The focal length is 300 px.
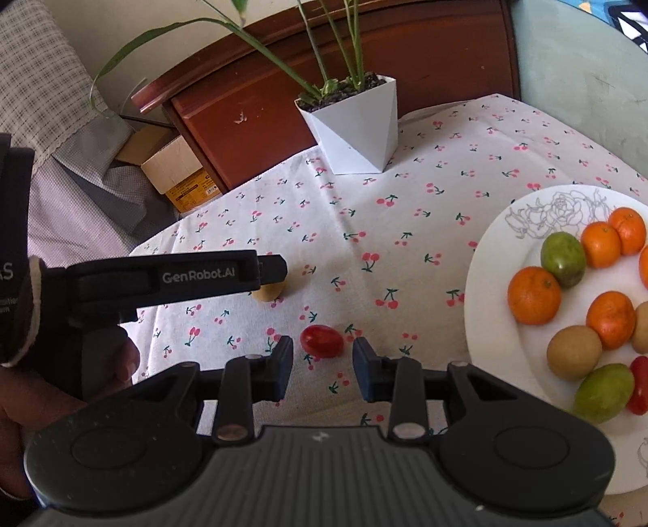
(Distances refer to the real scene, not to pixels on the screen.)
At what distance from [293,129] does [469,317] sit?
0.29 metres

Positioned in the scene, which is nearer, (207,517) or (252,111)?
(207,517)

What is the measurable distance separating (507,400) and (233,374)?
78 mm

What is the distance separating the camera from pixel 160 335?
24.4 cm

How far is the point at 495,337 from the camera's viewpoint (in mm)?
135

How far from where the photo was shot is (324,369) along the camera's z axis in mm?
174

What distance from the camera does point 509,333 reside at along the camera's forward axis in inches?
5.30

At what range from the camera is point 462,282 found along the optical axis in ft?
0.58

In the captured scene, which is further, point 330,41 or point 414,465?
point 330,41

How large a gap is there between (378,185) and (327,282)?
0.11 m

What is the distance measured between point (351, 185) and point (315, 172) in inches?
2.25

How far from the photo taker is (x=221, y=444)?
52 millimetres

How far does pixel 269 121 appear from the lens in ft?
1.04

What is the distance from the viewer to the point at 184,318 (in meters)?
0.25

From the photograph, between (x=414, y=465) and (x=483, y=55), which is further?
(x=483, y=55)

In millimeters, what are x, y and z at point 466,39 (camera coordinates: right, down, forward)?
(182, -289, 256)

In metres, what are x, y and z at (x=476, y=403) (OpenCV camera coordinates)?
(0.039, 0.032, 0.062)
